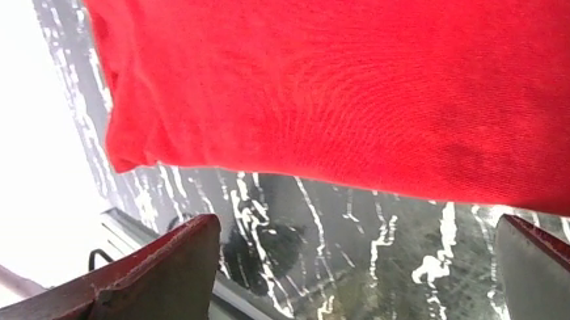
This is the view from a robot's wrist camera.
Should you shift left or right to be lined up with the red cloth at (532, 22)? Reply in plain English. To center on the red cloth, the arm must translate right.
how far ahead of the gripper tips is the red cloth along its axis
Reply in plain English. Looking down the gripper's axis, the fingertips are behind the red cloth by 3.3 centimetres.
